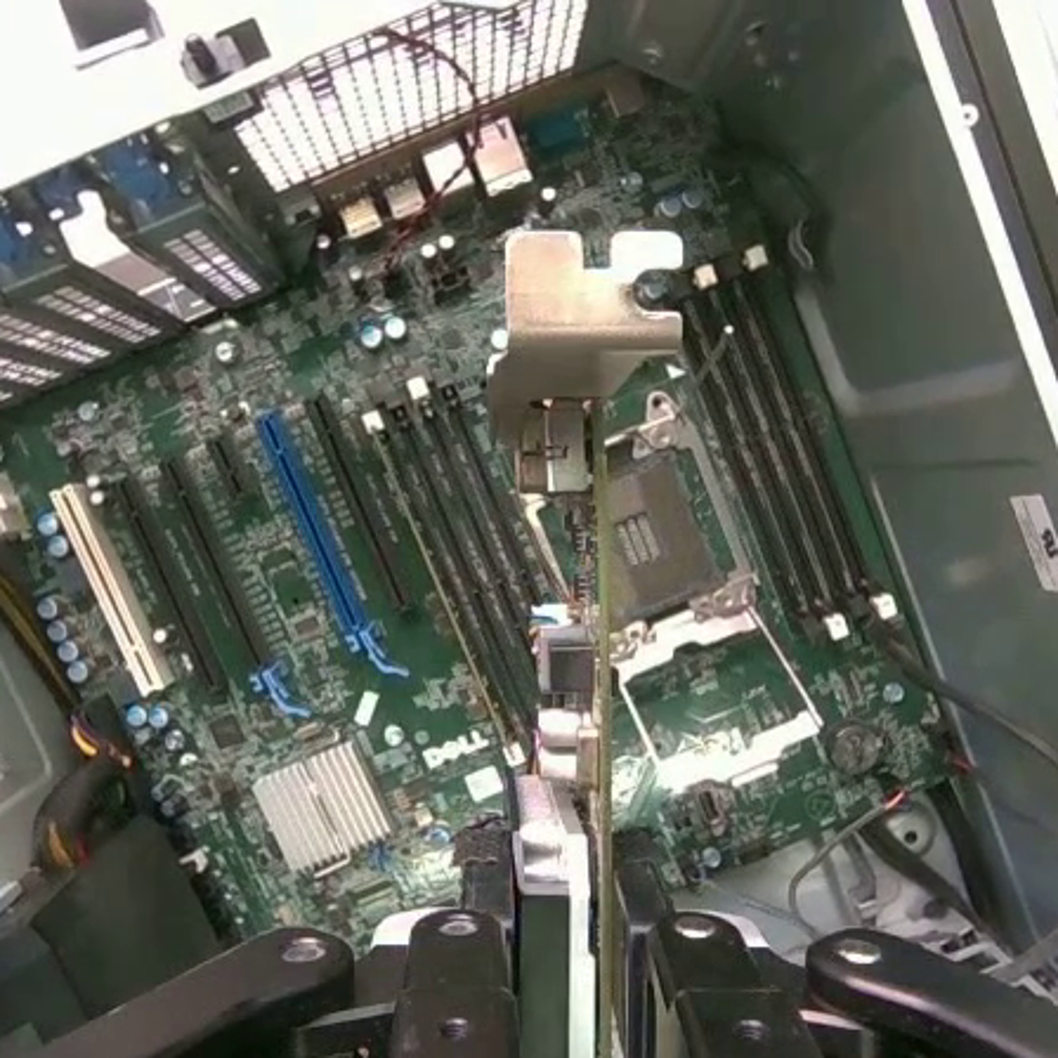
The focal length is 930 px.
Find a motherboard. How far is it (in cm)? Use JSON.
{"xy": [286, 549], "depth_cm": 36.7}
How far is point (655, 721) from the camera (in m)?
0.378
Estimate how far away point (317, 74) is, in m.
0.242
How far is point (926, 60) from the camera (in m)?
0.214
